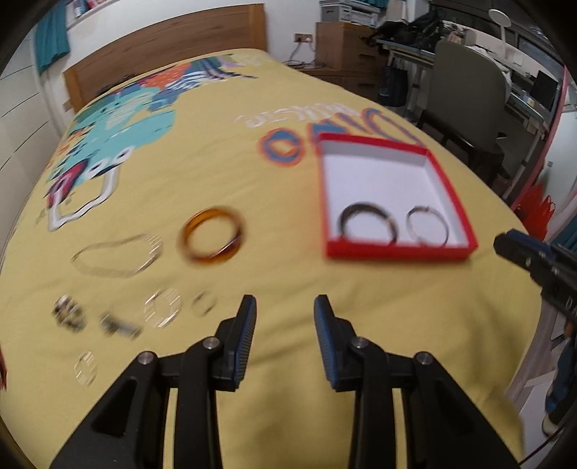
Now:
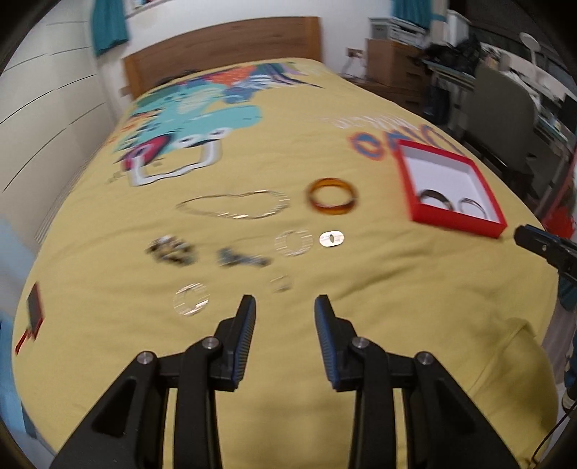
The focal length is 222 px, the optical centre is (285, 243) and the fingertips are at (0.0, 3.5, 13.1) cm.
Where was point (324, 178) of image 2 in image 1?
[206, 209]
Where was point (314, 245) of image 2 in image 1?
[181, 313]
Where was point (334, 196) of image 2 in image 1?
[214, 235]
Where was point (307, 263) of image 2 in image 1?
[173, 337]
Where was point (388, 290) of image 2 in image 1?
[272, 376]
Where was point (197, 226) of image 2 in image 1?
[85, 284]
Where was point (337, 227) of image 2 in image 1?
[211, 284]
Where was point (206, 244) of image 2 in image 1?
[92, 306]
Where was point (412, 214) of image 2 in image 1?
[325, 251]
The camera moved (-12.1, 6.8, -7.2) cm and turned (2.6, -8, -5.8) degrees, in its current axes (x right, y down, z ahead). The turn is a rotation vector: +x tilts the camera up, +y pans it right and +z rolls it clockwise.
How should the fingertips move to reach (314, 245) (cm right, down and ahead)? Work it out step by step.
Same point in image 1: (181, 313)
Lens distortion: too large to triangulate
Depth by eye ~ 28.4 cm
Right of the camera = (x - centre x) * depth / focal length = (314 - 285) * 28.4 / 222 = 3.7 cm
Down from the camera = (y - centre y) * depth / focal length = (245 - 243) * 28.4 / 222 = 0.3 cm
Offset = (right, down, depth) - fingertips = (3.7, 0.3, 28.4) - (0.0, 3.5, 13.1) = (3.7, -3.2, 15.3) cm
Between the fingers? no
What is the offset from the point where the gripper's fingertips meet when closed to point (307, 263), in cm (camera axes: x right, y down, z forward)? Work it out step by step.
Same point in image 1: (173, 337)
Lens distortion: too large to triangulate
Depth by eye ~ 26.8 cm
Right of the camera = (x - centre x) * depth / focal length = (307 - 285) * 26.8 / 222 = 2.7 cm
Down from the camera = (y - centre y) * depth / focal length = (263 - 243) * 26.8 / 222 = 2.4 cm
Offset = (right, down, depth) - fingertips = (2.7, 2.4, 26.8) - (0.0, 3.5, 13.1) = (2.7, -1.1, 13.7) cm
Between the fingers? no
